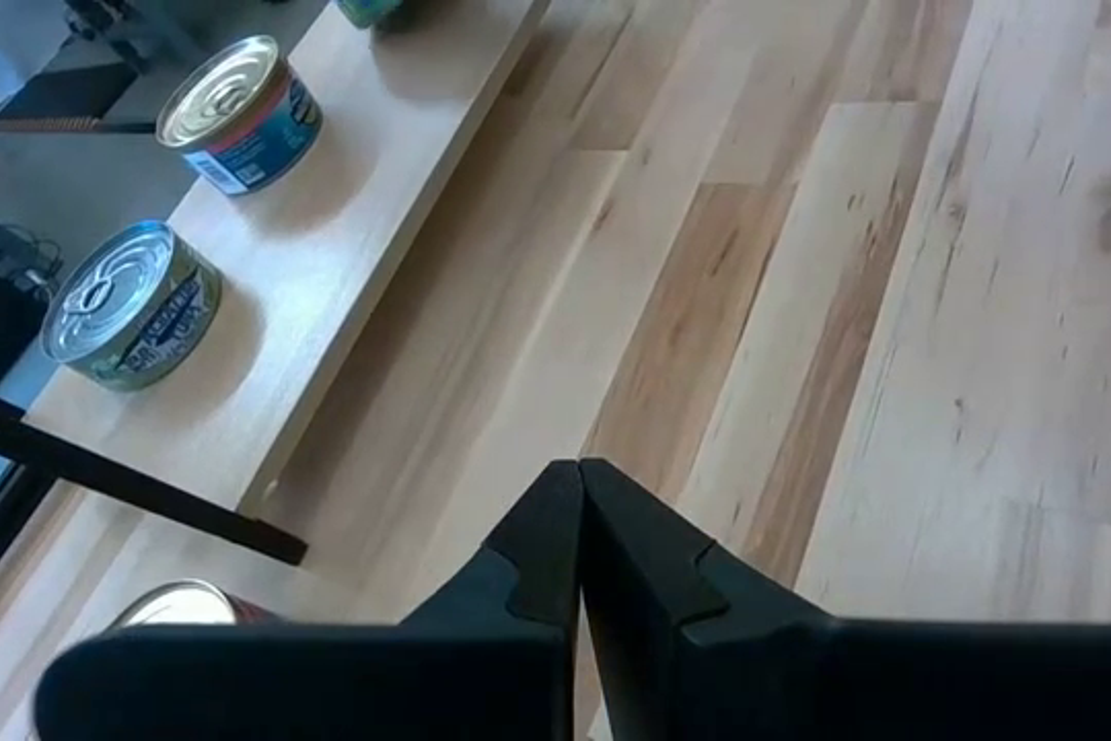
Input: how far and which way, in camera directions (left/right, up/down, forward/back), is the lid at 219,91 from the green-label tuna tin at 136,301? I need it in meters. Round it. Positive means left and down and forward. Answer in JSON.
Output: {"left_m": -0.01, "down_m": -0.12, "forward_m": 0.06}
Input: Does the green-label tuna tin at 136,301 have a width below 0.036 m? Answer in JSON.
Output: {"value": false}
